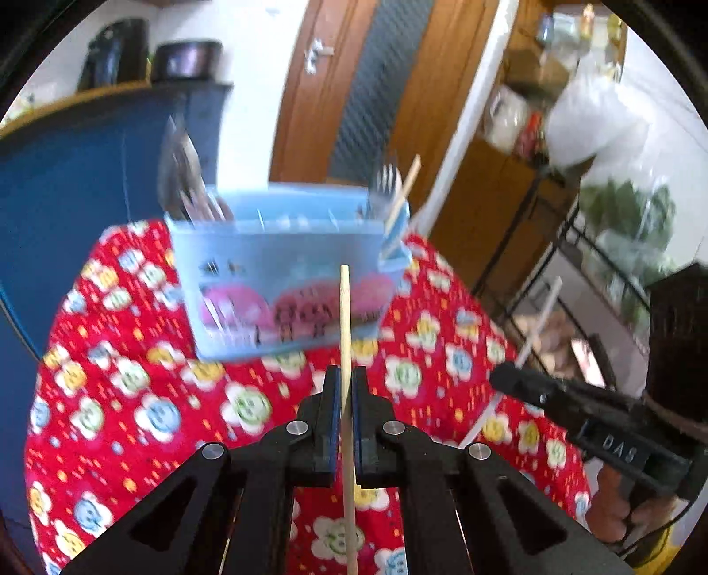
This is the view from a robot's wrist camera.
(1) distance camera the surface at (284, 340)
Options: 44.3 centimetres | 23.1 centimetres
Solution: 23.1 centimetres
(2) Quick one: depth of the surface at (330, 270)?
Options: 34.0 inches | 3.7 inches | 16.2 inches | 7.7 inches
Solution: 7.7 inches
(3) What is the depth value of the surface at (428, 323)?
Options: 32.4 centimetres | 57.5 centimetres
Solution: 32.4 centimetres
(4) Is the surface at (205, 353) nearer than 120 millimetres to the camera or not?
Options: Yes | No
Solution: No
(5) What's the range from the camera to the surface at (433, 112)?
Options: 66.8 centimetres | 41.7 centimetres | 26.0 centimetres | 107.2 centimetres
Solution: 107.2 centimetres
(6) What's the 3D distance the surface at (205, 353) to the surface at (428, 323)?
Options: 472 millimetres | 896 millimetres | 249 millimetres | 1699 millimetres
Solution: 249 millimetres
